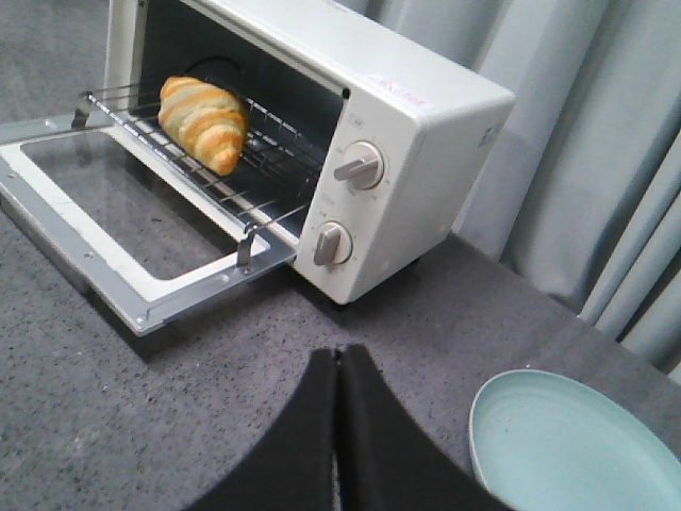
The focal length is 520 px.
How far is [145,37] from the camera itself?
0.538 m

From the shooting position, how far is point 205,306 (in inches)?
17.51

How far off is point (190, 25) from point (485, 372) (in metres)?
0.469

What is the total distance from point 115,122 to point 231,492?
0.565 m

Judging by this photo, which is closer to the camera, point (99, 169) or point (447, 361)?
point (447, 361)

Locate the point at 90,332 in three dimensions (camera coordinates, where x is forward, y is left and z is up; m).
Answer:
(0.386, 0.187, -0.065)

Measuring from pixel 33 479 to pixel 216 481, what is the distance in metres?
0.102

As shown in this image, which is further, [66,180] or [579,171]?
[579,171]

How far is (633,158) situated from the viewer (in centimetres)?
56.1

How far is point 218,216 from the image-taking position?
485 millimetres

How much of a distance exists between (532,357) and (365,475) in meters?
0.508

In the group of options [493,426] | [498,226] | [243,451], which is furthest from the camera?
[498,226]

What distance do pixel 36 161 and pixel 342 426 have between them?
0.535m

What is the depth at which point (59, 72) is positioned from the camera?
71.4cm

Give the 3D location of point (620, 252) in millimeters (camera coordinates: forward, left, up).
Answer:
(576, -303, -9)

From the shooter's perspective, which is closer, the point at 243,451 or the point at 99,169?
the point at 243,451

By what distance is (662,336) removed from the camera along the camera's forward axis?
1.884ft

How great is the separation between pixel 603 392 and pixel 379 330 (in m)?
0.235

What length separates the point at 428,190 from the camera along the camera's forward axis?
45.3 cm

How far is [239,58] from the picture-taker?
0.625 meters

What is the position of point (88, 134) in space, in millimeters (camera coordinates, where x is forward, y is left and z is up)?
(545, 265, 114)

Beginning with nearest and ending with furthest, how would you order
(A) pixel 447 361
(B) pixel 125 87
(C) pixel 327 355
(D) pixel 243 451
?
(C) pixel 327 355 → (D) pixel 243 451 → (A) pixel 447 361 → (B) pixel 125 87

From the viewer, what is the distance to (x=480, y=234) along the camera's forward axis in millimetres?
676
